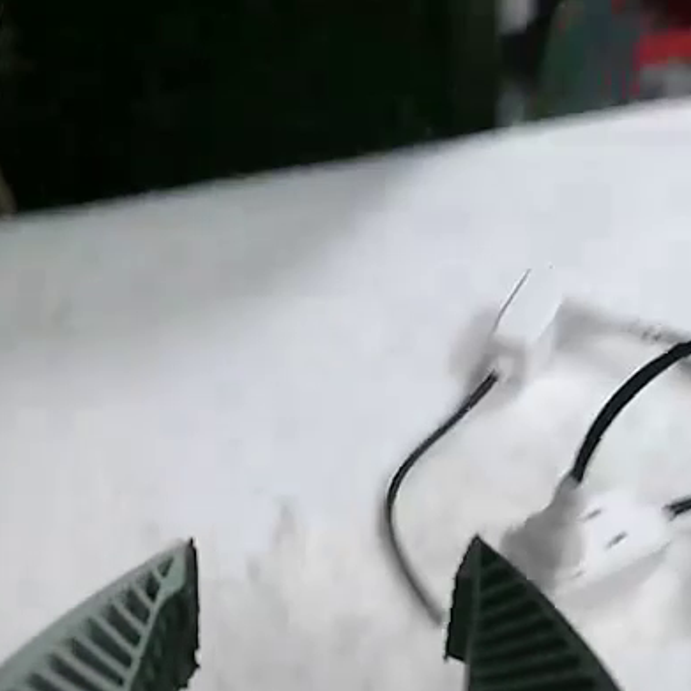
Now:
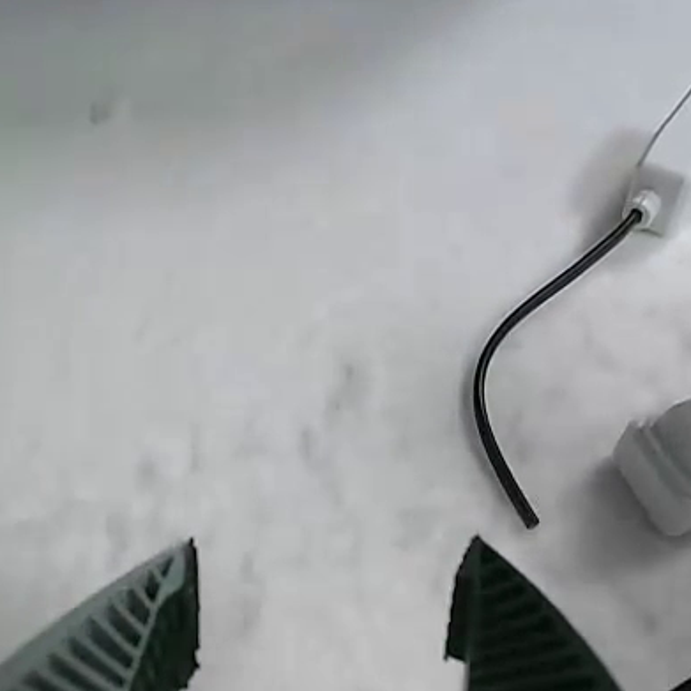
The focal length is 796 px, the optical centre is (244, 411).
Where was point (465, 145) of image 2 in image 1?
[362, 326]
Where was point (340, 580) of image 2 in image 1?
[290, 684]
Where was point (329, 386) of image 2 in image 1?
[269, 524]
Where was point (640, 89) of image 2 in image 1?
[492, 276]
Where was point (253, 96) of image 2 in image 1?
[190, 297]
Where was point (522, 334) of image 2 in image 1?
[419, 471]
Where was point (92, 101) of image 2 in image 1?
[56, 308]
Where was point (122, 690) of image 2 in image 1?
on the gripper
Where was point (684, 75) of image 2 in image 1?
[525, 263]
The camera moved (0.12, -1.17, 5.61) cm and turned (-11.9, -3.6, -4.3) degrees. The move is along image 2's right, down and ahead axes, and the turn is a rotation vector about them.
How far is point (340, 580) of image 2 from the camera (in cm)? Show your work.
Match in image 1: (290, 684)
Lens distortion: small
With the camera's turn undone = (290, 684) rotated by (11.9, 3.6, 4.3) degrees = (323, 514)
Parallax in y = 514 − 580 = -66 px
Pixels from centre = 514 − 411 = 103 px
Depth = (focal length × move down − pixels from centre × move ahead) / parallax = (796 × (-1.17) − 103 × 5.61) / (-66) = (-931.32 − 577.83) / (-66) = -1509.15 / (-66) = 22.9 cm
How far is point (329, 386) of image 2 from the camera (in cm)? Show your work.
Match in image 1: (269, 524)
Lens distortion: small
With the camera's turn undone = (269, 524) rotated by (11.9, 3.6, 4.3) degrees = (317, 361)
Parallax in y = 361 − 386 = -25 px
Pixels from centre = 361 − 411 = -50 px
Depth = (focal length × move down − pixels from centre × move ahead) / parallax = (796 × (-1.17) − (-50) × 5.61) / (-25) = (-931.32 − (-280.5)) / (-25) = -650.82 / (-25) = 26.0 cm
